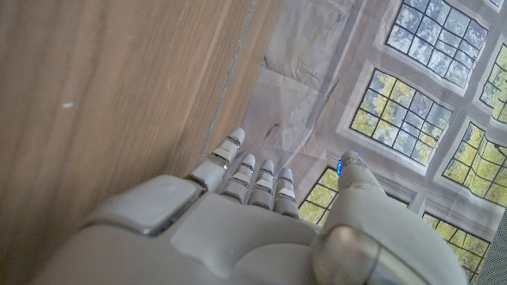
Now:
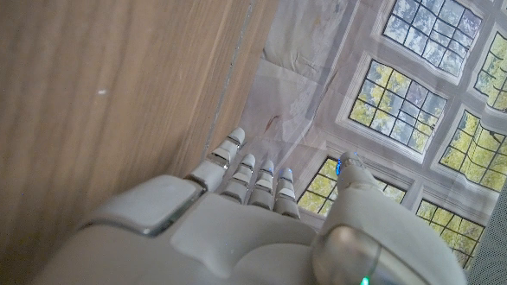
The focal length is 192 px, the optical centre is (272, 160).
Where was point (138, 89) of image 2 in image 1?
[116, 100]
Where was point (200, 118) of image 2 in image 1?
[193, 127]
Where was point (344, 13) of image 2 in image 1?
[346, 22]
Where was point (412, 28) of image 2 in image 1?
[416, 38]
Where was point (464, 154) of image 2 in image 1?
[468, 167]
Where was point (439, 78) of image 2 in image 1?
[444, 88]
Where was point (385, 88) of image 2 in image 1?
[388, 98]
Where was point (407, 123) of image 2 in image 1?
[411, 135]
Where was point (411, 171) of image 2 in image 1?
[413, 183]
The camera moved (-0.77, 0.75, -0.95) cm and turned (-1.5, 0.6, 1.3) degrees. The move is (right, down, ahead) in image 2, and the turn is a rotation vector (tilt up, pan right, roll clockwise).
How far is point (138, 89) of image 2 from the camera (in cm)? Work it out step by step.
Match in image 1: (116, 100)
Lens distortion: small, but non-square pixels can throw off triangulation
Depth by eye ≈ 10.8 cm
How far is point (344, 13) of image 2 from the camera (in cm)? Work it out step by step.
Match in image 1: (346, 22)
Lens distortion: small, but non-square pixels can throw off triangulation
Depth by eye ≈ 52.1 cm
